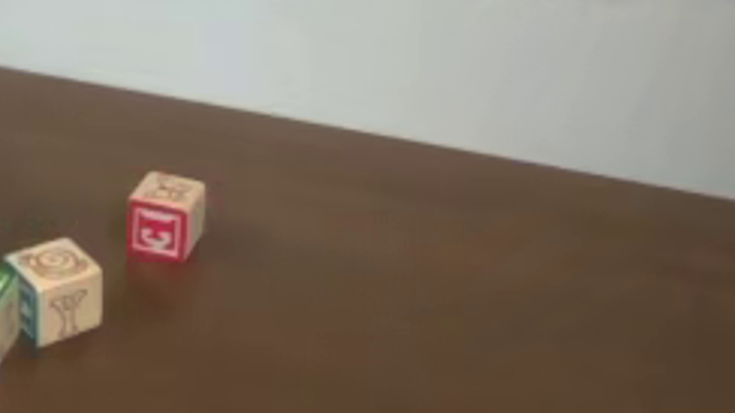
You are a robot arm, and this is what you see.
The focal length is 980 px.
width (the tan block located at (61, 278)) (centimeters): 3.4
